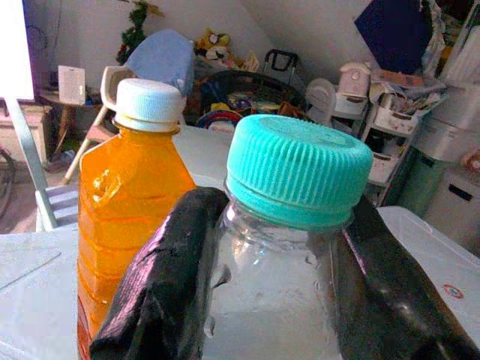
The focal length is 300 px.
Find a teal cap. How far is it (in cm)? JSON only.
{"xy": [298, 172], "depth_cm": 6.0}
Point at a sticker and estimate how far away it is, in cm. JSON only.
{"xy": [451, 289], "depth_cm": 39.2}
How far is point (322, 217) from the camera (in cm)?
6.4
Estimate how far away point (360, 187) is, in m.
0.066
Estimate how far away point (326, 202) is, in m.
0.062
